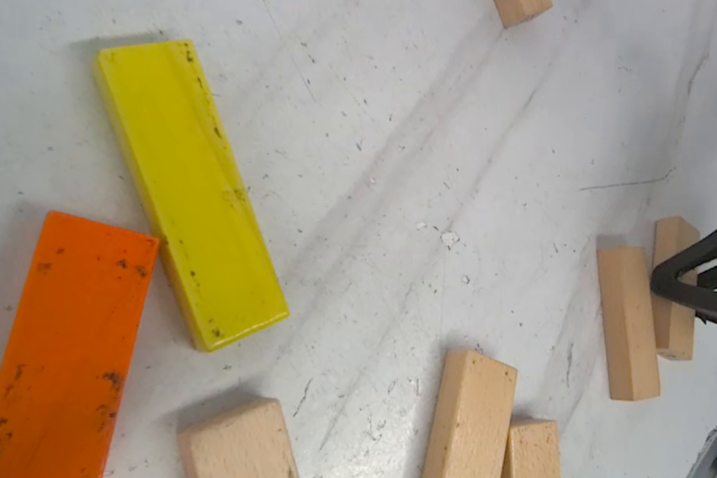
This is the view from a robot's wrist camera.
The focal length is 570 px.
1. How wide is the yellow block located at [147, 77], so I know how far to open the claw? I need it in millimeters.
29 mm
